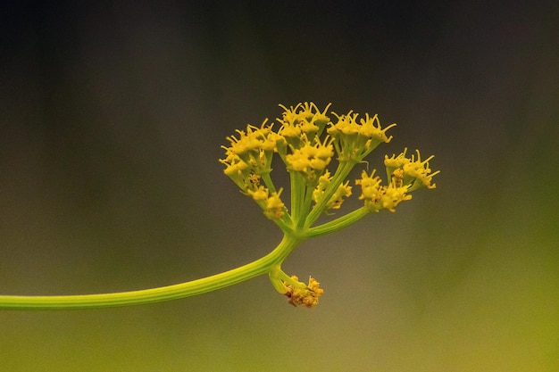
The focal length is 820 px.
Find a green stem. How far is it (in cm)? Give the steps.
Location: (329, 191)
Endpoints: (306, 227), (349, 161)
Span in pixels = √((349 − 306)² + (227 − 161)²) = 79 px
Actual span ≈ 1.0 cm
Depth = focal length × actual span ÷ span in pixels = 820 × 1.0 ÷ 79 = 10.4 cm
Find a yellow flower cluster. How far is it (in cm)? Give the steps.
Location: (318, 160)
Endpoints: (220, 160), (438, 172)
Span in pixels = √((438 − 220)² + (172 − 160)²) = 218 px
Actual span ≈ 3.0 cm
Depth = focal length × actual span ÷ span in pixels = 820 × 3.0 ÷ 218 = 11.3 cm
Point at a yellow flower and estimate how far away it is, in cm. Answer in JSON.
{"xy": [357, 136], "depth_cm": 11.4}
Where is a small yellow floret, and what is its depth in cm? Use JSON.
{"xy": [304, 293], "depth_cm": 11.1}
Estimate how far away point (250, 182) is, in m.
0.113
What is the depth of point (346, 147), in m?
0.114
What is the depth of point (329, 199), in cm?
11.0
